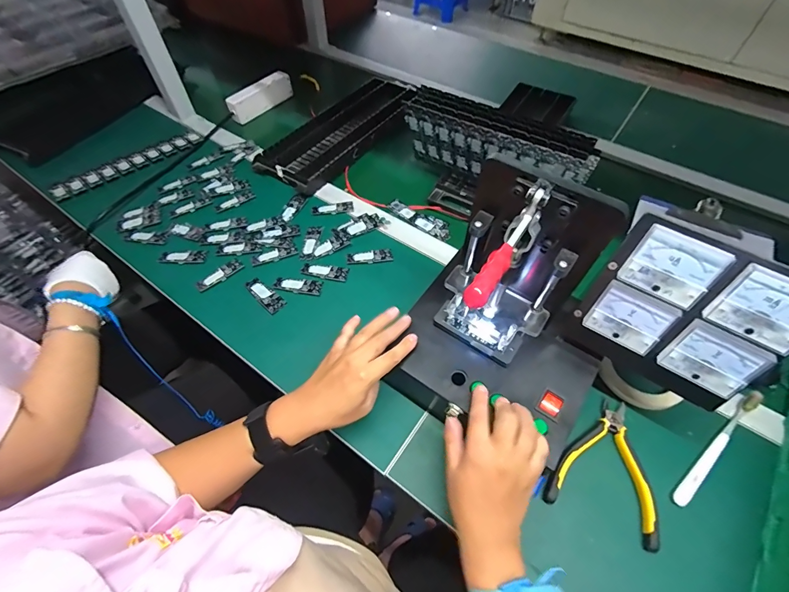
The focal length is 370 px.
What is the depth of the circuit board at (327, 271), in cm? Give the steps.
Opposite edges: (301, 268), (347, 274)
Physical span across the line of sight ≈ 7.2 cm
Apparent span = √((347 - 301)² + (274 - 268)²) = 46 px
Depth = focal length · physical span / apparent span = 370 · 7.2 / 46 = 57.9 cm
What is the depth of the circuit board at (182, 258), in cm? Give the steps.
Opposite edges: (159, 258), (206, 256)
Physical span across the line of sight ≈ 7.4 cm
Apparent span = √((206 - 159)² + (258 - 256)²) = 47 px
Depth = focal length · physical span / apparent span = 370 · 7.4 / 47 = 58.3 cm
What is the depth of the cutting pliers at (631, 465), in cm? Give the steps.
Opposite edges: (542, 488), (660, 545)
Physical span across the line of sight ≈ 14.8 cm
Apparent span = √((660 - 542)² + (545 - 488)²) = 131 px
Depth = focal length · physical span / apparent span = 370 · 14.8 / 131 = 41.8 cm
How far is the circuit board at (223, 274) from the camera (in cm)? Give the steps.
Opposite edges: (198, 290), (239, 261)
Physical span across the line of sight ≈ 7.7 cm
Apparent span = √((239 - 198)² + (290 - 261)²) = 50 px
Depth = focal length · physical span / apparent span = 370 · 7.7 / 50 = 57.0 cm
